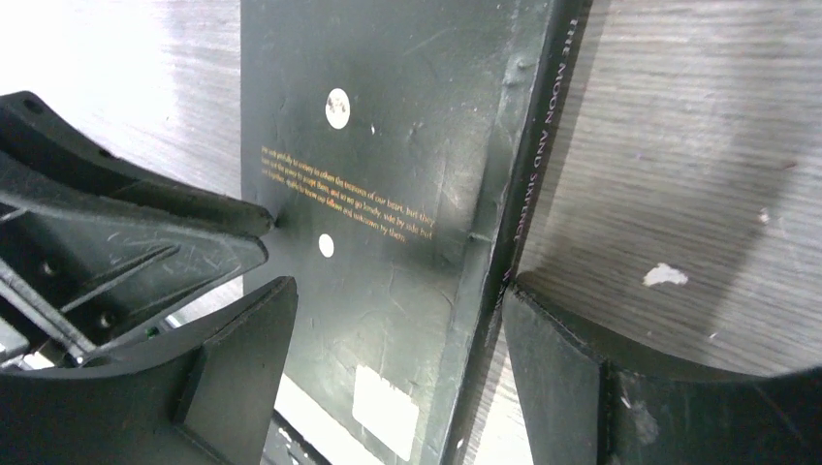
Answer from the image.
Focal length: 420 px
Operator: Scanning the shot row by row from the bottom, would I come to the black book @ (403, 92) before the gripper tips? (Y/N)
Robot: N
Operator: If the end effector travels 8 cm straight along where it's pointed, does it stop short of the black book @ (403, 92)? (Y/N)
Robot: N
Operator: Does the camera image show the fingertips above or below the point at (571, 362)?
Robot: above
